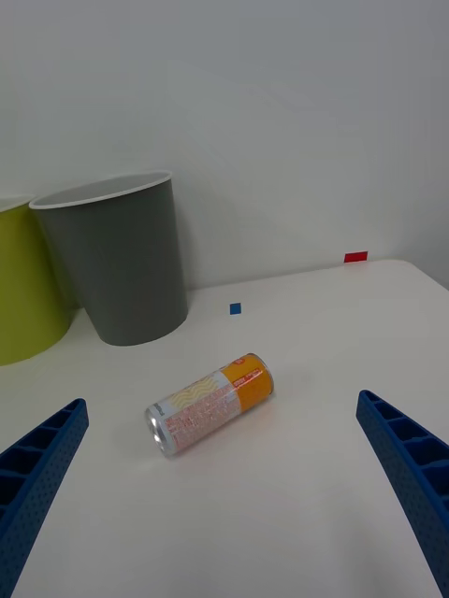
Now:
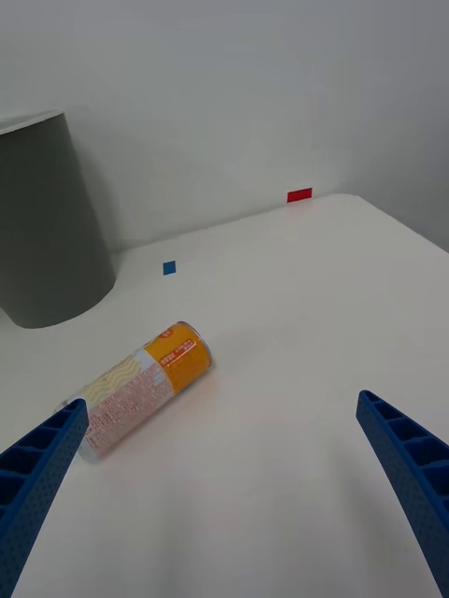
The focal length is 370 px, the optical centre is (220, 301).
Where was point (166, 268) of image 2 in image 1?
[233, 309]
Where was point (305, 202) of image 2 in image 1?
[360, 263]
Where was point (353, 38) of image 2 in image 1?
[413, 132]
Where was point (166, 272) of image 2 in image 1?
[232, 312]
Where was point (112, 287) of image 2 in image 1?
[185, 319]
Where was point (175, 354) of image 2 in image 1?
[245, 379]
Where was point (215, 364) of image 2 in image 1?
[275, 393]
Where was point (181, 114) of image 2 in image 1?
[260, 182]
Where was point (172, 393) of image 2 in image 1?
[239, 411]
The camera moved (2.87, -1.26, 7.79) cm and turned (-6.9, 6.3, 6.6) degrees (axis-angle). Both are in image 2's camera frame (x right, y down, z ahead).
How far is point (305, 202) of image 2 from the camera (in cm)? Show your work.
Match in image 1: (360, 263)
Lens distortion: small
With the camera's turn undone = (360, 263) rotated by (6.9, -6.3, -6.6) degrees = (310, 206)
Disparity in x = 310 - 305 = 5 px, too small to triangulate
Estimated depth ~ 63.6 cm
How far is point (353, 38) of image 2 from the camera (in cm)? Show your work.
Match in image 1: (413, 132)
Lens distortion: too large to triangulate
Estimated depth ~ 51.4 cm
